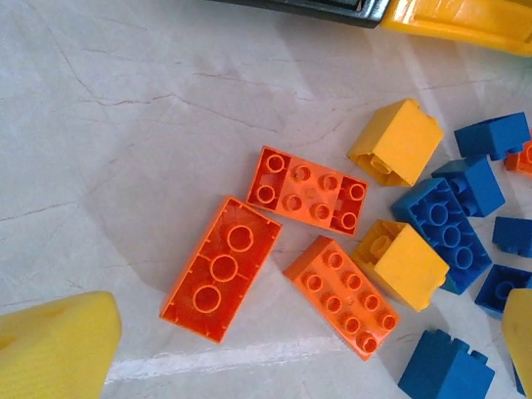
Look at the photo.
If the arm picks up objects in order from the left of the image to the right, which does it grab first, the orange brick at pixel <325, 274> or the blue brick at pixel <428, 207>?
The orange brick
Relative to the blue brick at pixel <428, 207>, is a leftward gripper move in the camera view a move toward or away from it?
Away from
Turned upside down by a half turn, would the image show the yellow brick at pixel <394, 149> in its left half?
Yes
